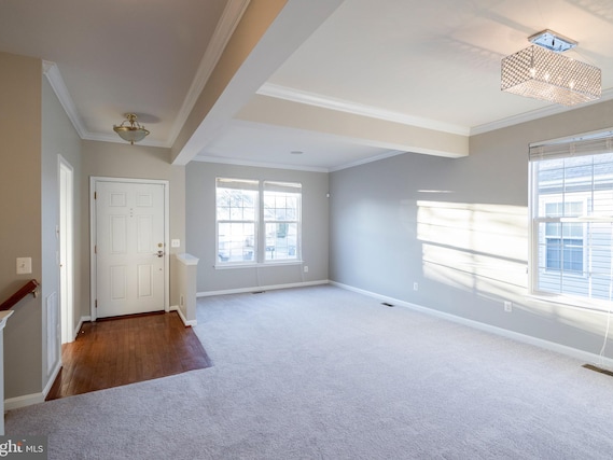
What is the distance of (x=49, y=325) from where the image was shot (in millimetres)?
2832

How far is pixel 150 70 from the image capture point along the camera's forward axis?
2762mm

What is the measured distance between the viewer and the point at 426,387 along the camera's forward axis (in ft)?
9.11

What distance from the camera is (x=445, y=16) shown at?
2.02 meters

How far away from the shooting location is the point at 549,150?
11.6 ft

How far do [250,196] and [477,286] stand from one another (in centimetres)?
430

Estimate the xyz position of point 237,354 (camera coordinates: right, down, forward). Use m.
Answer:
(-0.71, 1.29, 3.50)

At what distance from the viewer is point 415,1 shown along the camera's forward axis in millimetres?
1884

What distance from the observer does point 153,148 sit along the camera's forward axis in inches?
199

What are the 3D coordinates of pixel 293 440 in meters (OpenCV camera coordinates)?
(-0.08, 1.32, 2.12)

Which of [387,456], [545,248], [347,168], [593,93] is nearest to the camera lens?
[387,456]

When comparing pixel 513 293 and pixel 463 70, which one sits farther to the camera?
pixel 513 293

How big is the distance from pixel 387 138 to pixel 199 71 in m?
2.10

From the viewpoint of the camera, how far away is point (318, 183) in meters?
7.33

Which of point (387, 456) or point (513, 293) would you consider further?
point (513, 293)

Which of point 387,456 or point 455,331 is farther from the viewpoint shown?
point 455,331

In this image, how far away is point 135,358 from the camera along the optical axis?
11.3 ft

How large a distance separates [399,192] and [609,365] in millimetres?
3363

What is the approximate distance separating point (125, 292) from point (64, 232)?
1447 millimetres

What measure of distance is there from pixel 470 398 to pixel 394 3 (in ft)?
9.25

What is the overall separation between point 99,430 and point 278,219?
196 inches

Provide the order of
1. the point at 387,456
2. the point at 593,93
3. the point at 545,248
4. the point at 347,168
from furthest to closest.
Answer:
the point at 347,168, the point at 545,248, the point at 593,93, the point at 387,456

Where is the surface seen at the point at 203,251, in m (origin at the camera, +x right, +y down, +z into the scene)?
(-1.88, 0.39, 6.20)
